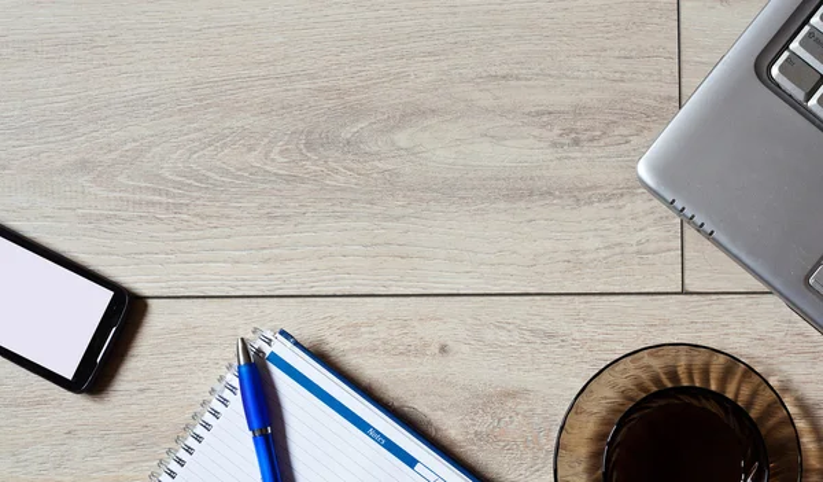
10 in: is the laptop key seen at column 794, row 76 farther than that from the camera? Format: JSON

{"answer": true}

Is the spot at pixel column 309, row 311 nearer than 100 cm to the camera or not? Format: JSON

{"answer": true}

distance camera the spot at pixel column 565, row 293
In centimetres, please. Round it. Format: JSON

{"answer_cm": 81}

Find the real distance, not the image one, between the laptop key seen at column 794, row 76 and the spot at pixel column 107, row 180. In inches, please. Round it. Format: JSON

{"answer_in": 16}

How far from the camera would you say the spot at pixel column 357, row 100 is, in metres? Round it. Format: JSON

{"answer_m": 0.83}

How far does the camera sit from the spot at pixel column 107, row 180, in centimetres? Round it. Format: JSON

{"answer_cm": 84}

